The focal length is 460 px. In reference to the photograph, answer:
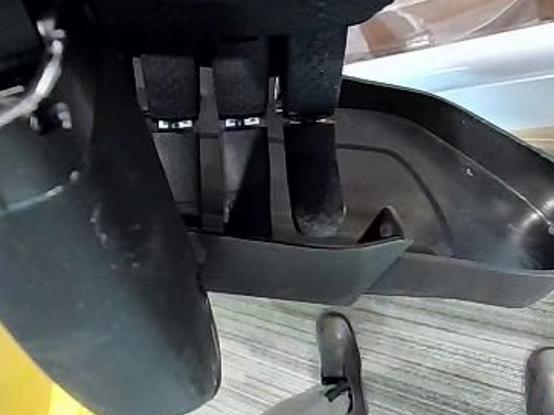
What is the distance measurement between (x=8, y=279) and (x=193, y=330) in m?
0.04

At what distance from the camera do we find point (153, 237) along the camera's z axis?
68mm

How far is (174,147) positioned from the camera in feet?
0.39

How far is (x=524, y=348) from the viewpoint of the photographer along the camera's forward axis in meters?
0.67

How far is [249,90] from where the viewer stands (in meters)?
0.12

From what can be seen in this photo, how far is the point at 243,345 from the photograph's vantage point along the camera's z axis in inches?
33.28

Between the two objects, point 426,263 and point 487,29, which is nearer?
point 426,263

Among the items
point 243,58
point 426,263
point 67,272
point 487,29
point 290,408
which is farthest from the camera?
point 290,408

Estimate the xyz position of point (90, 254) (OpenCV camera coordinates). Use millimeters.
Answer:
(-25, 6, 59)

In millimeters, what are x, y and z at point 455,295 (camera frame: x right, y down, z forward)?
(64, 32, 185)

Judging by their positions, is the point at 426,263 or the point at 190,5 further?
the point at 426,263

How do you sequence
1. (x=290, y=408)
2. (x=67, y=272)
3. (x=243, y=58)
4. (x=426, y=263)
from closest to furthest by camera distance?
(x=67, y=272) < (x=243, y=58) < (x=426, y=263) < (x=290, y=408)

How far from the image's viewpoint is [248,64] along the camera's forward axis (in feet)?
0.38

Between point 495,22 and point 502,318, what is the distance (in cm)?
41.6

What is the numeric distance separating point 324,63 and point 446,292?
104 mm

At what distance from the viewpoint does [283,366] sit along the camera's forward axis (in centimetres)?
80.3

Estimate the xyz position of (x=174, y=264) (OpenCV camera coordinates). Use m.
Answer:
(-0.017, 0.009, 0.074)

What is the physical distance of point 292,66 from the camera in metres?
0.12

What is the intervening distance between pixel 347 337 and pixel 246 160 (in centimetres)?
67.2

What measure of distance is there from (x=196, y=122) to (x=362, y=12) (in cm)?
6.0

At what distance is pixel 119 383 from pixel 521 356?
698 mm

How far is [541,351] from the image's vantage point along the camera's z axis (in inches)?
25.66

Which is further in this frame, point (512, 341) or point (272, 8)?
point (512, 341)
